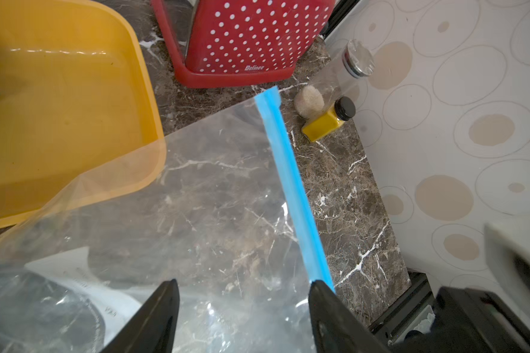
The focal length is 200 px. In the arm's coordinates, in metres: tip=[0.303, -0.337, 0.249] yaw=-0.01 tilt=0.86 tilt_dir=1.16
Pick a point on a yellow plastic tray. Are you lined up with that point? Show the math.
Yellow plastic tray: pixel (74, 112)
Where the gripper would land, going straight down: (176, 261)
Error right in the picture ≈ -0.158 m
Error up in the picture ≈ 0.189 m
Picture right, in the arm's axes = (cos(yaw), sin(yaw)) = (cos(-0.01), sin(-0.01)) = (1.000, -0.010)
Picture up, in the arm's axes = (-sin(yaw), cos(yaw)) = (0.010, 1.000)
Move = error right × picture right + error up × picture up = -0.158 × (1.000, -0.010) + 0.189 × (0.010, 1.000) = (-0.156, 0.191) m
Goal = tip + move = (0.303, -0.337) + (-0.156, 0.191) = (0.147, -0.146) m
Distance to move = √((-0.156)² + 0.191²) = 0.247 m
Lined up (within 0.02 m)? 0.247 ≥ 0.02, so no
